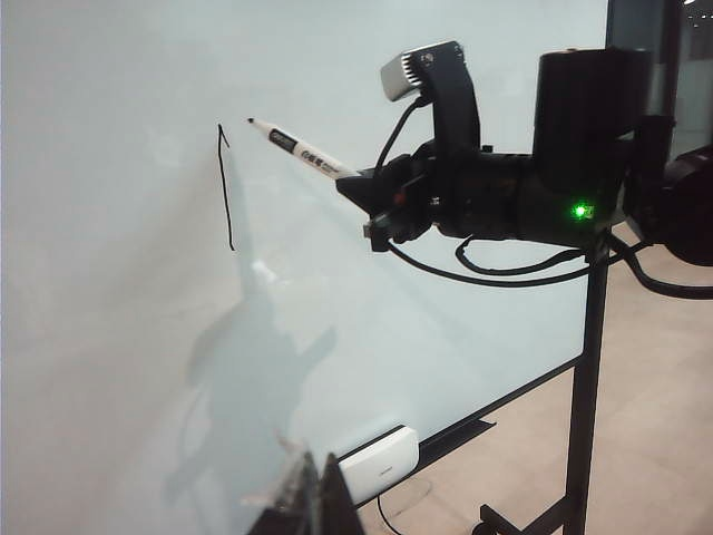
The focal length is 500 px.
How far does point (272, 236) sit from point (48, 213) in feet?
0.641

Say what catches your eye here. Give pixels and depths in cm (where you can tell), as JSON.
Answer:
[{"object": "pen", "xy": [299, 148]}, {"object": "stroke", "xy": [225, 184], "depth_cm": 48.2}]

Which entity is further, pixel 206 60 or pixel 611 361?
pixel 611 361

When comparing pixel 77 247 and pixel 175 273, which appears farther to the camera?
pixel 175 273

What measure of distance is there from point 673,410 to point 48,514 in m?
1.984

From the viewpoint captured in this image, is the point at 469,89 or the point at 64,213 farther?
the point at 64,213

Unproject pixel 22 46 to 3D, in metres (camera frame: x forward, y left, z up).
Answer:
(0.369, 0.252, 0.163)

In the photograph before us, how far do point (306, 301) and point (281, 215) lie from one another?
0.104 metres

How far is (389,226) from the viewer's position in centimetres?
32.7

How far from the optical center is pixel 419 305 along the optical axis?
2.197 feet

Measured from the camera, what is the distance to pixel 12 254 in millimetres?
398

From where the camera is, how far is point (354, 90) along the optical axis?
537 mm

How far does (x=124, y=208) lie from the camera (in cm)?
43.6

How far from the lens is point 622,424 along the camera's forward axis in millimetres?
1793

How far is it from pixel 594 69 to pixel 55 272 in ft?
1.373

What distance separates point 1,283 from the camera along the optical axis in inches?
15.66

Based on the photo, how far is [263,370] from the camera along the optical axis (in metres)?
0.555

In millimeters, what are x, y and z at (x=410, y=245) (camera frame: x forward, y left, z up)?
(631, -56, 29)
